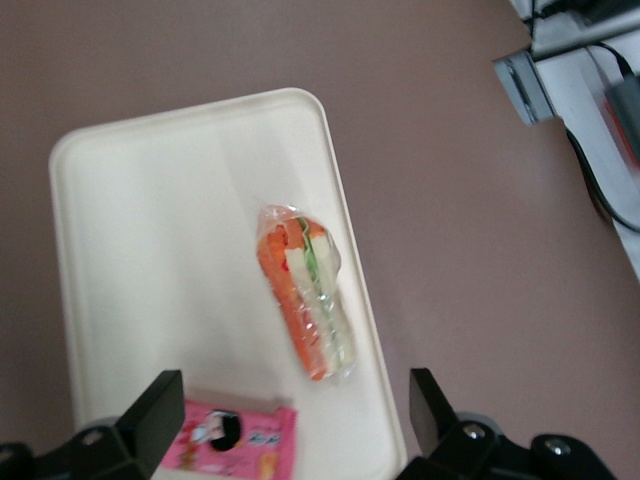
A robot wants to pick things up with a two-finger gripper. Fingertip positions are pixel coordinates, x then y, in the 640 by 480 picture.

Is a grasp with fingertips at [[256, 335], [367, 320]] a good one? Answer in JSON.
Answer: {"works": false, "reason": "slips"}

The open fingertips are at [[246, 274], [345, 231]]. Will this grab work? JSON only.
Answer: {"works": true}

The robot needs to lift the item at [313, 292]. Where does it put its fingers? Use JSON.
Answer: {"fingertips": [[245, 290], [361, 267]]}

